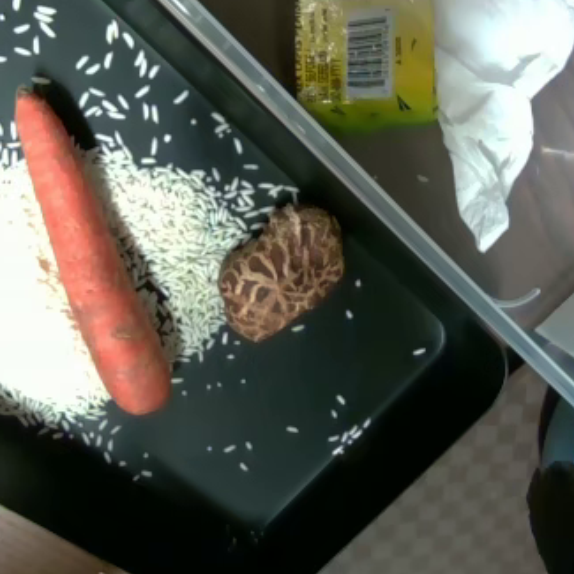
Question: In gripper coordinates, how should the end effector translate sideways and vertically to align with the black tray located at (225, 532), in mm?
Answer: Left by 19 millimetres, then down by 179 millimetres.

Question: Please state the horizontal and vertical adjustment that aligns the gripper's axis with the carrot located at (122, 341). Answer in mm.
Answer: Left by 55 millimetres, then down by 47 millimetres.

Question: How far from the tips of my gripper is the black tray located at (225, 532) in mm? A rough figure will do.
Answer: 234 millimetres.

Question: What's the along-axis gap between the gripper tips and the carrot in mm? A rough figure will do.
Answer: 126 millimetres.

